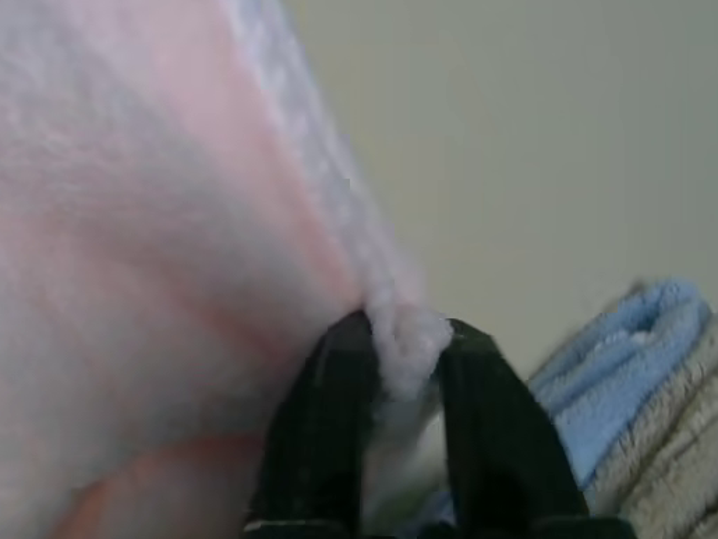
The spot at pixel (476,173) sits 18.5 cm from the camera.
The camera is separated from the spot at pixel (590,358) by 18.2 cm.
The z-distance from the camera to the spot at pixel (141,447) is 10.7 cm.
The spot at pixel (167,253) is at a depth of 11.3 cm.
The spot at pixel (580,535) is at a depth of 6.5 cm.
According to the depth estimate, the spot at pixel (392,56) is 16.7 cm from the camera.
